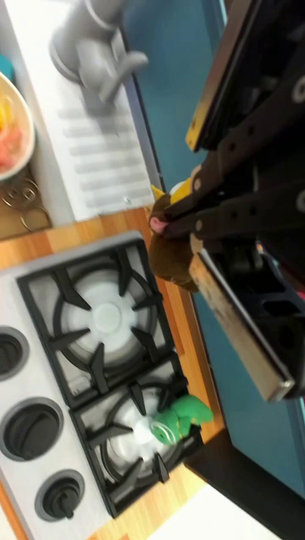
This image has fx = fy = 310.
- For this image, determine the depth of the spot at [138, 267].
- 34.0 centimetres
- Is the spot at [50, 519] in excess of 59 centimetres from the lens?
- no
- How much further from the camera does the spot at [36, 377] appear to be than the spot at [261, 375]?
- 20.3 centimetres
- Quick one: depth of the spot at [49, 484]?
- 29.9 centimetres
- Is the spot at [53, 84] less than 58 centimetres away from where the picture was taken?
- yes
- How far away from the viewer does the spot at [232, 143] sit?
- 9.6 centimetres
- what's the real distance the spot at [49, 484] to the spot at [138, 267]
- 22.9 centimetres
